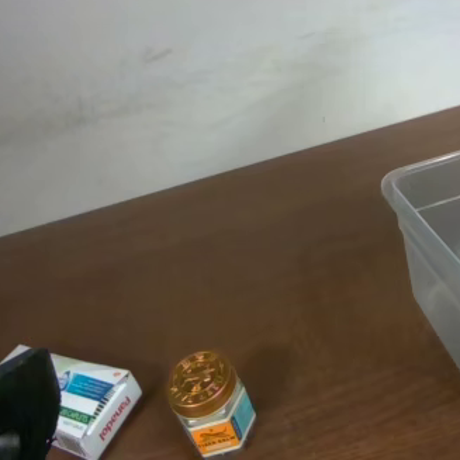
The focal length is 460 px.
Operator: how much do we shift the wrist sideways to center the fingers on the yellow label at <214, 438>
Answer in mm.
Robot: Left 39 mm
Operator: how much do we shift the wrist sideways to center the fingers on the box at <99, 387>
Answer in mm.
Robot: Left 122 mm
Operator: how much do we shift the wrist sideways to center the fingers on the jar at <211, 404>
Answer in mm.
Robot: Left 39 mm
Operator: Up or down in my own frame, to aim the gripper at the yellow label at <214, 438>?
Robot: Down
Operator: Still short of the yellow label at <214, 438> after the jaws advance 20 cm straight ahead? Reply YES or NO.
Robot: NO
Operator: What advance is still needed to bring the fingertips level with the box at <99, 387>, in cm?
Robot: Roughly 14.8 cm
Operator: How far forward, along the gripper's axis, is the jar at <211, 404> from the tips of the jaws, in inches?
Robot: Roughly 4.2 in
